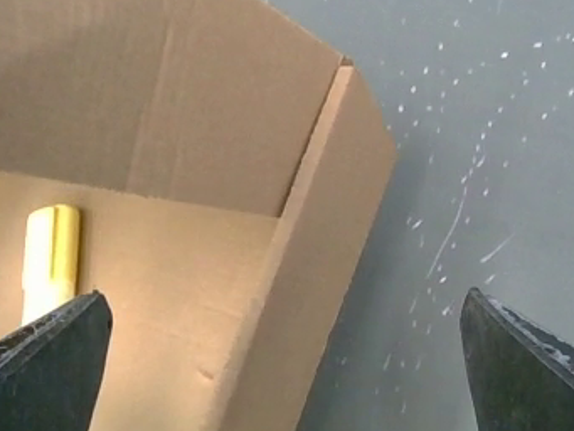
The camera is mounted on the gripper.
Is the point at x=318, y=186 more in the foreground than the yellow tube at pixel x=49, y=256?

yes

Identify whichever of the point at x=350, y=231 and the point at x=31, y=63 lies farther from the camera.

point at x=350, y=231

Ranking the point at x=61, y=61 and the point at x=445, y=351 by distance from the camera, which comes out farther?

point at x=445, y=351

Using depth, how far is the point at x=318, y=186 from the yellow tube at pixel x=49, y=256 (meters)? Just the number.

0.154

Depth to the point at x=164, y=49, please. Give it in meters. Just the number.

0.158

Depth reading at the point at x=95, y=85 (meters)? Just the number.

0.147

